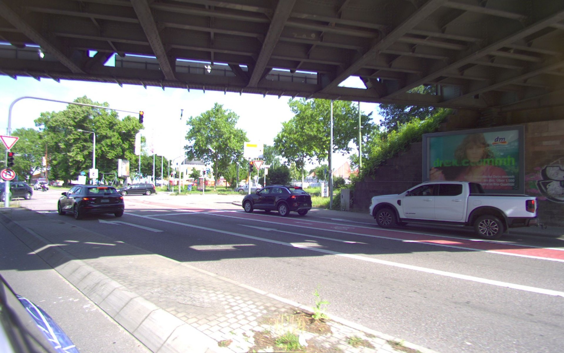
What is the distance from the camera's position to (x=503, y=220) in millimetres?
8947

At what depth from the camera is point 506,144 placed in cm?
1240

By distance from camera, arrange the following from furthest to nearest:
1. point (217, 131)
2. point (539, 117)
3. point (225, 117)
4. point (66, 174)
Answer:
point (66, 174), point (225, 117), point (217, 131), point (539, 117)

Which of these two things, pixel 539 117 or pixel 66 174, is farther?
pixel 66 174

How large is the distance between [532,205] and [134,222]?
43.4 ft

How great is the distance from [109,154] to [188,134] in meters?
35.2

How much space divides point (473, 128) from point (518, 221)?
577 cm

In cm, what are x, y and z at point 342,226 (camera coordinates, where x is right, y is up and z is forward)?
(251, -189, 1124)

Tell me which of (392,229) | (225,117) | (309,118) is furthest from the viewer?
(225,117)

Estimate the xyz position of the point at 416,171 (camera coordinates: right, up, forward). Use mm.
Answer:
(7154, 222, 15040)

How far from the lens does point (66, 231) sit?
765cm

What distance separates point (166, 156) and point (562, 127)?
64.3 m

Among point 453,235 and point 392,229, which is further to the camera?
point 392,229

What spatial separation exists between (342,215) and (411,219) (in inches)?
213

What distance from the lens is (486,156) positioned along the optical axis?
12.9 metres

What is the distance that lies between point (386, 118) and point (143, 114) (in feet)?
74.1

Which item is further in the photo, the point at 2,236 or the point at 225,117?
the point at 225,117

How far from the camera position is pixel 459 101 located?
1347 cm

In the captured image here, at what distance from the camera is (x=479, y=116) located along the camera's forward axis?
47.7 ft

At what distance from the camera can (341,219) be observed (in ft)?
46.6

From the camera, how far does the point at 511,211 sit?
8762 mm

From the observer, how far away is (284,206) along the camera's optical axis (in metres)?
14.6

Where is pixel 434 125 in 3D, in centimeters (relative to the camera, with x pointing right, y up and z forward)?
(779, 243, 1456)
